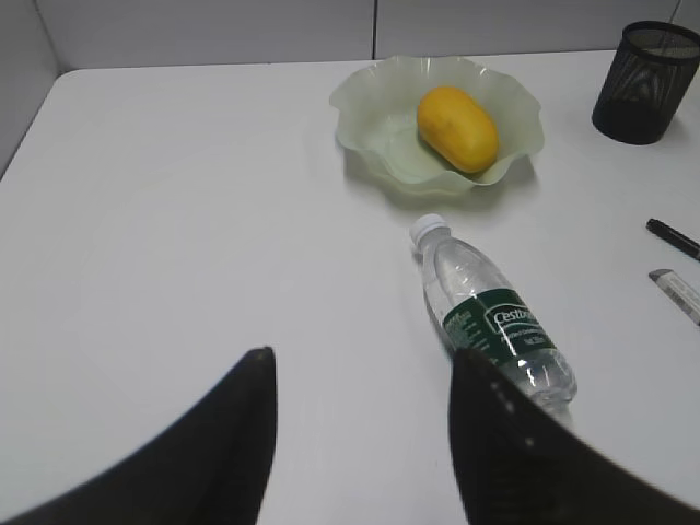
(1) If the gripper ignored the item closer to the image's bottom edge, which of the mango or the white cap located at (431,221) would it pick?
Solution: the mango
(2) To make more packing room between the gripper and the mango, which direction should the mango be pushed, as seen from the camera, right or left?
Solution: right
